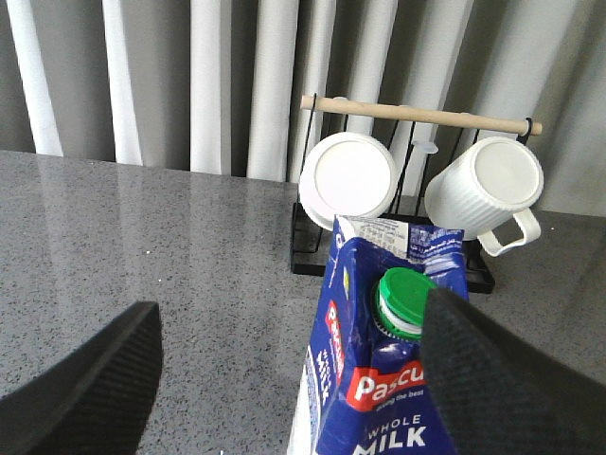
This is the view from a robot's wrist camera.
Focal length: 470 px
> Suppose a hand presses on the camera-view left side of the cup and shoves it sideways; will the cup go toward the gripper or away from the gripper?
away from the gripper
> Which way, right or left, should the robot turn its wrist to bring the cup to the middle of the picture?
right
